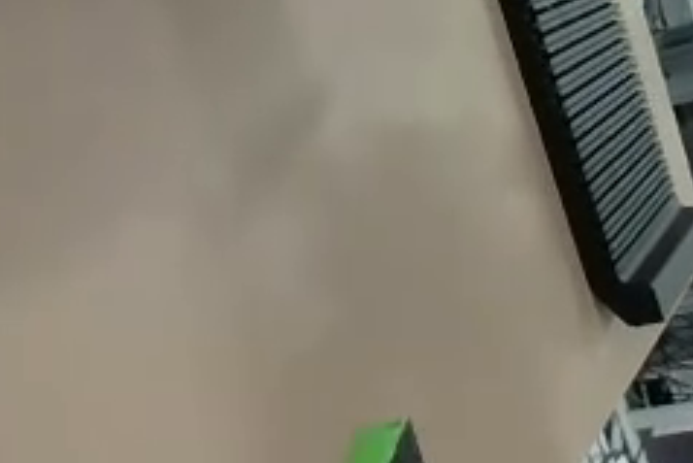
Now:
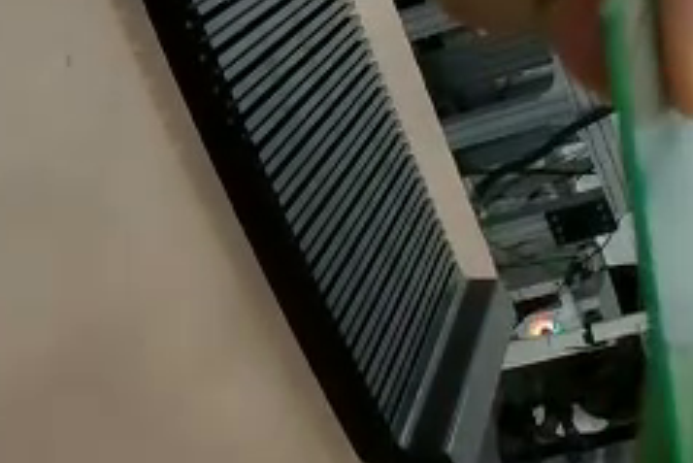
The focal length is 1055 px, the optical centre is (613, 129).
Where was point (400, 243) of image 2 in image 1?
[634, 156]
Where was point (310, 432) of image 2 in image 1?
[559, 252]
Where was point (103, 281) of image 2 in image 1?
[449, 98]
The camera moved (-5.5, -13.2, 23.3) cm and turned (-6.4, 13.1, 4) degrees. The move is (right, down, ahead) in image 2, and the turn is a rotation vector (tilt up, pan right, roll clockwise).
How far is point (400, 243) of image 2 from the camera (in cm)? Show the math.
Same point in image 1: (634, 156)
Lens distortion: small
Without the rotation = (634, 156) rotated by (6.4, -13.1, -4) degrees = (387, 44)
Parallax in y = 44 - 243 = -199 px
Pixels from centre = 44 - 129 = -85 px
Depth = (focal length * move down - pixels from centre * move ahead) / parallax = (1055 * (-13.2) - (-85) * 23.3) / (-199) = (-13926 - (-1980.5)) / (-199) = -11945.5 / (-199) = 60.0 cm
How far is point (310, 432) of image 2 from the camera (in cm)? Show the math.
Same point in image 1: (559, 252)
Lens distortion: too large to triangulate
Estimated depth ~ 47.7 cm
